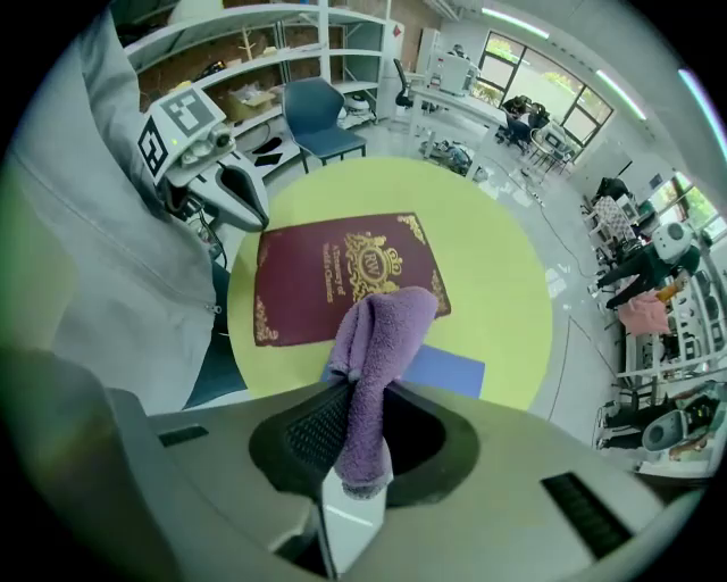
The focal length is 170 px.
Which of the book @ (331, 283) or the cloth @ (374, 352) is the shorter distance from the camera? the cloth
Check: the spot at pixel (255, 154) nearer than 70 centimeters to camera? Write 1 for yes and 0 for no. 0
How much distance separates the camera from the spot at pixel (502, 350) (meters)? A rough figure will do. around 0.23 meters
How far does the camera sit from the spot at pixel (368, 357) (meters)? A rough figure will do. around 0.10 meters
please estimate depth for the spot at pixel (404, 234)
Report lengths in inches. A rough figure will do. around 9 inches
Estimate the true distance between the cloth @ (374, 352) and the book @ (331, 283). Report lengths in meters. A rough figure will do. around 0.11 meters
